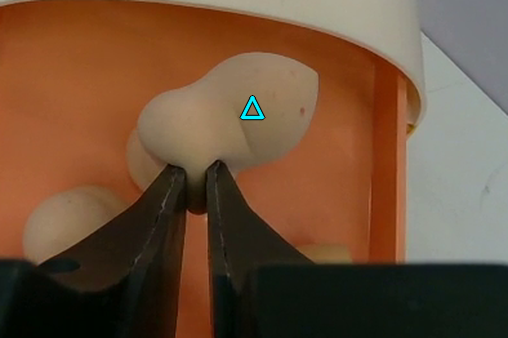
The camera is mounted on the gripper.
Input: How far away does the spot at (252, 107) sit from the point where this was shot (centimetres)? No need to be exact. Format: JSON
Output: {"estimate_cm": 14}
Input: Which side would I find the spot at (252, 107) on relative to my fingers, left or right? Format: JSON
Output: {"estimate": "right"}
